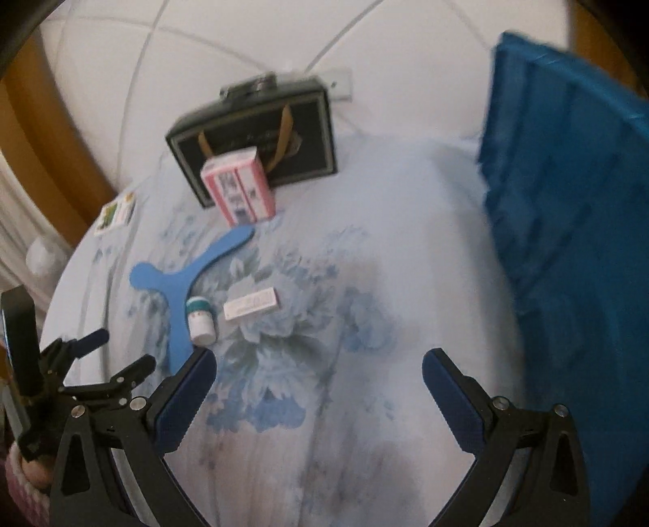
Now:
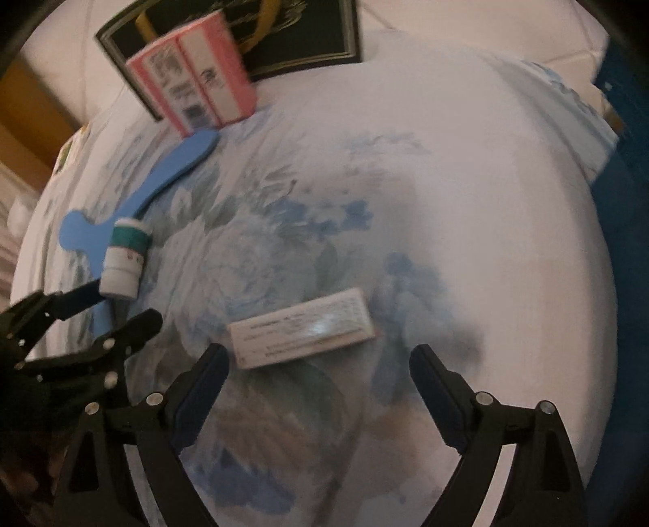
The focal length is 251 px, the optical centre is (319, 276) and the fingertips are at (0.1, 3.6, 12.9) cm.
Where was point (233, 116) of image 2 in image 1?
[263, 216]
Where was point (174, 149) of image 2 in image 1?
[226, 233]
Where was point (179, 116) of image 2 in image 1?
[231, 214]
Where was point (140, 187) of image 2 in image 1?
[203, 254]
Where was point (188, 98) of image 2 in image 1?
[238, 205]
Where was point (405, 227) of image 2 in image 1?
[356, 276]
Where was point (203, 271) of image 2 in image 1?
[256, 302]
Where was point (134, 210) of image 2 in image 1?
[201, 267]
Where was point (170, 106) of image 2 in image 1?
[227, 208]
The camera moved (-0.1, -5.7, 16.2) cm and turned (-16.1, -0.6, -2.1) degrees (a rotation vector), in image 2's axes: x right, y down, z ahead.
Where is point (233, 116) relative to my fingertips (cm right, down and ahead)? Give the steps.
In image 1: (263, 216)
Lens distortion: too large to triangulate
Estimated depth ~ 18.9 cm
Right of the camera ~ -8.0 cm
Down from the camera ~ -14.9 cm
From the fingertips = (right, down, depth) - fingertips = (-8.0, -14.9, 18.9) - (0.1, 3.6, 12.9) = (-8.1, -18.5, 6.0) cm
Would the fingertips close on that exact spot? no
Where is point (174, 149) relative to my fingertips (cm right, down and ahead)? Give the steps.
In image 1: (226, 233)
Lens distortion: too large to triangulate
Estimated depth ~ 19.4 cm
Right of the camera ~ -14.3 cm
Down from the camera ~ -12.5 cm
From the fingertips = (right, down, depth) - fingertips = (-14.3, -12.5, 19.4) - (0.1, 3.6, 12.9) = (-14.4, -16.1, 6.5) cm
Would the fingertips close on that exact spot? no
